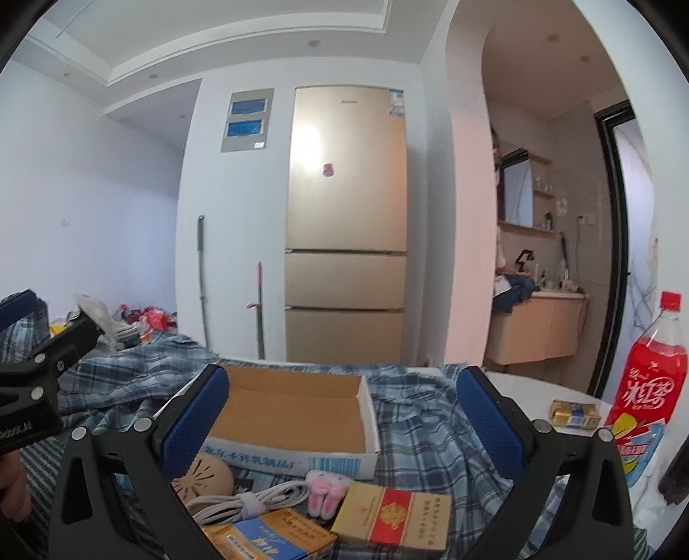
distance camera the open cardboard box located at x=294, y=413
33.5cm
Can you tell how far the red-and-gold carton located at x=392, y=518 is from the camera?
14.5cm
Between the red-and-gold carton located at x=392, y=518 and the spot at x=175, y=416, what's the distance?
18.6cm
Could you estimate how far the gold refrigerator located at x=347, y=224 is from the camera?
112.0cm
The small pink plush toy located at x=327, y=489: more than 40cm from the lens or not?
no
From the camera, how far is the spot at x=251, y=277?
165.1cm
